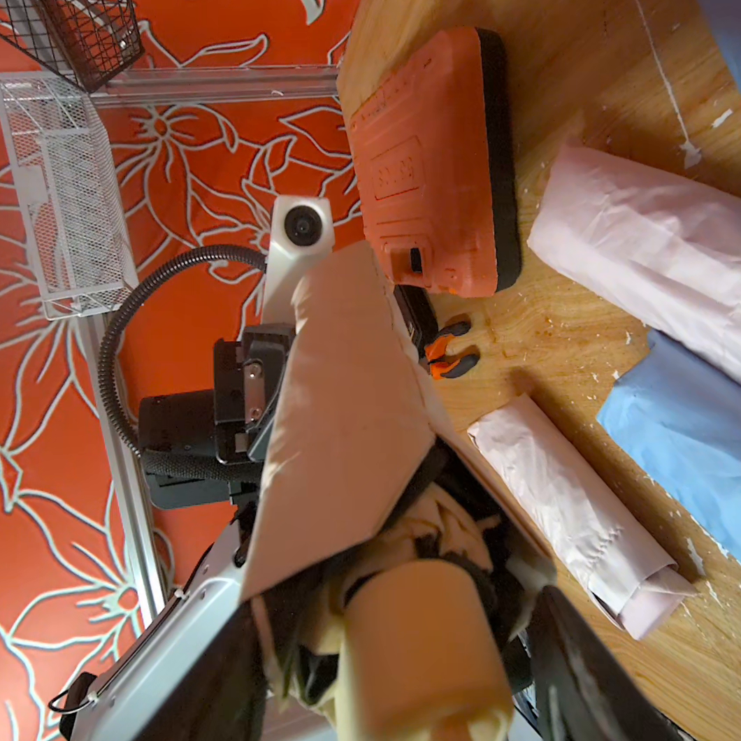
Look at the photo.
The move that takes the tool tip to the orange case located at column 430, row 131, in its own frame, is two centimetres right, six centimetres up and thirty-five centimetres forward.
